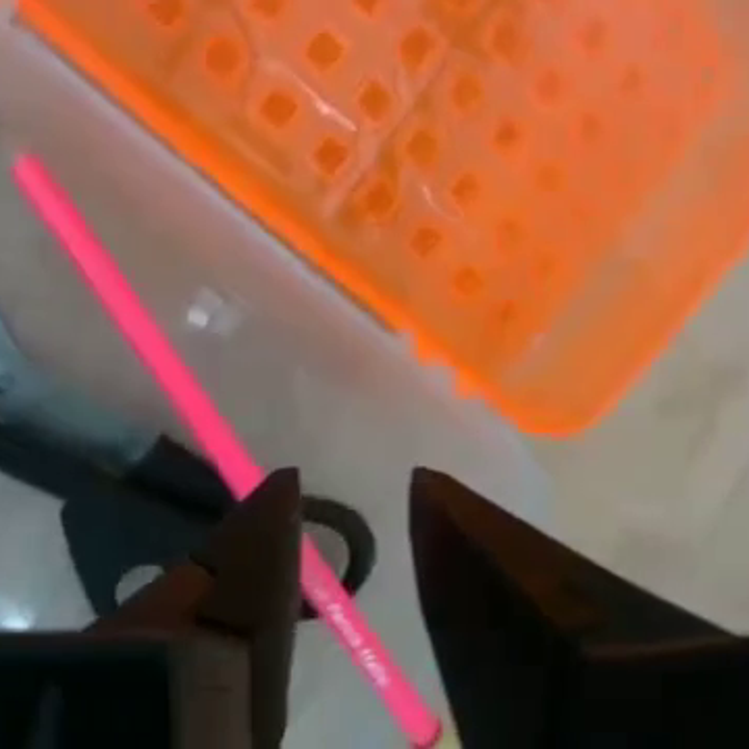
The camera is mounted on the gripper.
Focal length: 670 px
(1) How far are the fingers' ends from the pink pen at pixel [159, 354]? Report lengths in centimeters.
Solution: My estimate: 7.0 cm.
